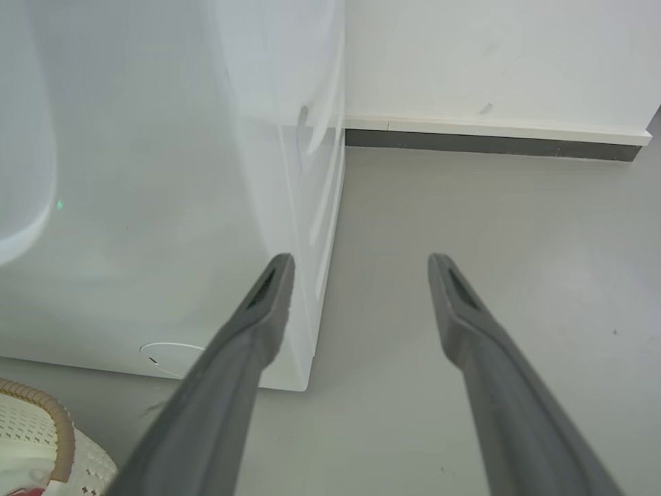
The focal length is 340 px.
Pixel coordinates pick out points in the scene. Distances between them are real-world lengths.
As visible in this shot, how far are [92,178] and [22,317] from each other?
10.10 inches

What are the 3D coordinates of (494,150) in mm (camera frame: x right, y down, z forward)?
(380, -228, 762)

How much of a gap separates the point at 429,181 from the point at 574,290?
343mm

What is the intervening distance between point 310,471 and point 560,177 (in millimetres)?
743

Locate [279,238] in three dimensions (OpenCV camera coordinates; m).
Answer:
(-0.035, -0.007, 0.243)

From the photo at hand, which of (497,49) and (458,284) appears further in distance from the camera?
(497,49)

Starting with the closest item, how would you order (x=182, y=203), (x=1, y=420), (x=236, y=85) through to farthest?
(x=236, y=85) → (x=182, y=203) → (x=1, y=420)

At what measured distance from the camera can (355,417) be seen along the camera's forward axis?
0.41 meters

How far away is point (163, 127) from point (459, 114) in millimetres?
708

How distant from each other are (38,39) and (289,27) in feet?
0.51

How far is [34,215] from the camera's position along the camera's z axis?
244 millimetres

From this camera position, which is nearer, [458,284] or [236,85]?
[458,284]

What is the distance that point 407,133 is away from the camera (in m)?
0.77

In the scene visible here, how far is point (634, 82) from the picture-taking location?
608mm

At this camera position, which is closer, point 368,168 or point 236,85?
point 236,85

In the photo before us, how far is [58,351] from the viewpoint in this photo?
0.41 meters

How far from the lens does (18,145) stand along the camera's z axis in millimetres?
203

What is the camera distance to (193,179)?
17.9cm

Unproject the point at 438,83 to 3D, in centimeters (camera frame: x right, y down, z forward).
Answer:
(22.5, -34.2, 68.5)

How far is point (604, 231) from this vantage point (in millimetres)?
600

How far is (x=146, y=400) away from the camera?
43.6cm

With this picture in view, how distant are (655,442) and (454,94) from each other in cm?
66.2

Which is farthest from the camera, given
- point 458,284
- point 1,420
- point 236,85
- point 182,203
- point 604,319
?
point 604,319
